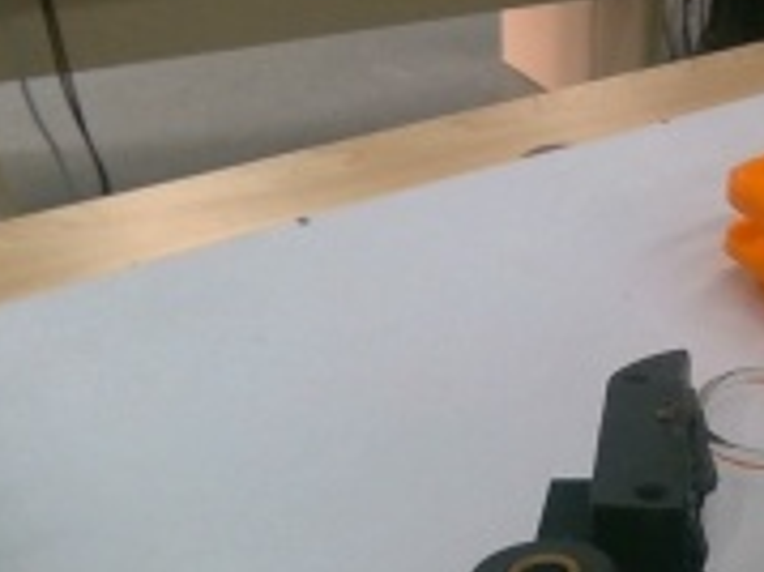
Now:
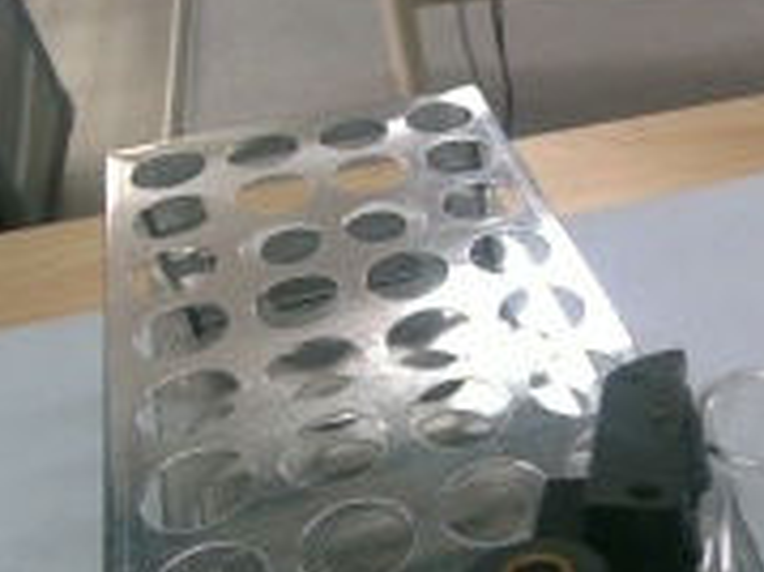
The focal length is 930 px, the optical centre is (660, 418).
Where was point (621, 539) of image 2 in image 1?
on the gripper
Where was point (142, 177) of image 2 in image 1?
out of view
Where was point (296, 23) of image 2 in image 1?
out of view
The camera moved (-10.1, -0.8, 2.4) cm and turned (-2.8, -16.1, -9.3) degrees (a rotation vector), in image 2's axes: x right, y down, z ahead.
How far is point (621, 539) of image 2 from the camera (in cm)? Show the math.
Same point in image 1: it moves with the camera, so can't triangulate
Depth ~ 8.2 cm
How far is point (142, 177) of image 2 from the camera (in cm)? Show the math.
Same point in image 1: out of view, so can't triangulate
Depth ~ 23.6 cm
